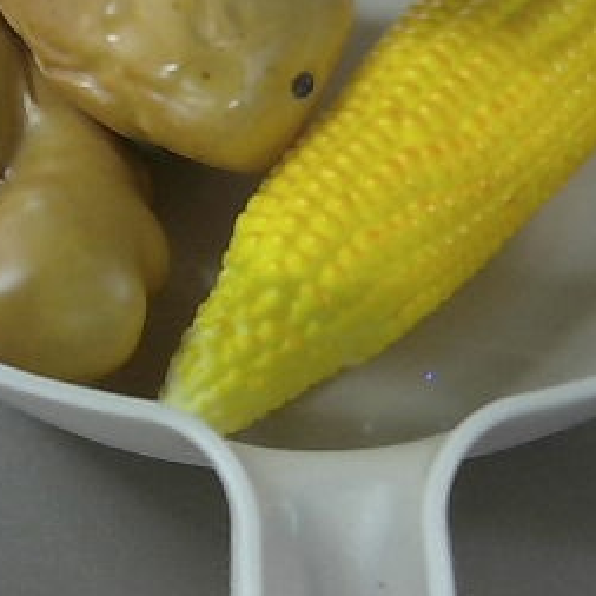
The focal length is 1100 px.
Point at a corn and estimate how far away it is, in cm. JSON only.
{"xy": [510, 71], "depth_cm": 21.1}
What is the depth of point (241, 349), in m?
0.194
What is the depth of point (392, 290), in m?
0.201
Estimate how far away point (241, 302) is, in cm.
19.5
